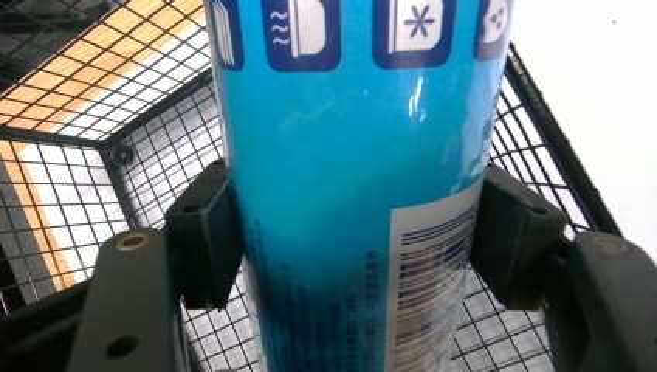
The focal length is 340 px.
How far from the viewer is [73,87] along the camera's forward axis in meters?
0.238

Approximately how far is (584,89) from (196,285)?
191 mm

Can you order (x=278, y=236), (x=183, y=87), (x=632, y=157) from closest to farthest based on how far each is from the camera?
1. (x=278, y=236)
2. (x=632, y=157)
3. (x=183, y=87)

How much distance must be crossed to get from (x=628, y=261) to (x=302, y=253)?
6.3 cm

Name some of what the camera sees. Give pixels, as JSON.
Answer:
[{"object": "blue can", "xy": [349, 171]}]

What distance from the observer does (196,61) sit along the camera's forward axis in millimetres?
207

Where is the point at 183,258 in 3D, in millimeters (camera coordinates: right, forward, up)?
(-33, 76, -16)

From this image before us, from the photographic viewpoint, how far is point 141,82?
0.212m

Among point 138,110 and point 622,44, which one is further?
point 138,110

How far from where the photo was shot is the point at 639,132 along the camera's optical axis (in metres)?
0.159

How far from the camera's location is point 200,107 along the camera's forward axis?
211 millimetres

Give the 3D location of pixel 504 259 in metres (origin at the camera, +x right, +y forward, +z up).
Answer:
(0.043, 0.083, -0.018)

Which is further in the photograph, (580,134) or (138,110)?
(138,110)

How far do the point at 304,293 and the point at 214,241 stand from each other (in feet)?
0.078

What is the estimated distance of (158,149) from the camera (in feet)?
0.724

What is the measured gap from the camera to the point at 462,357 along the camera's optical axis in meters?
0.175

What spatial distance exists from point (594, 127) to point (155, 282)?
19.5 centimetres

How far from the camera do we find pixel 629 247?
6.8 cm
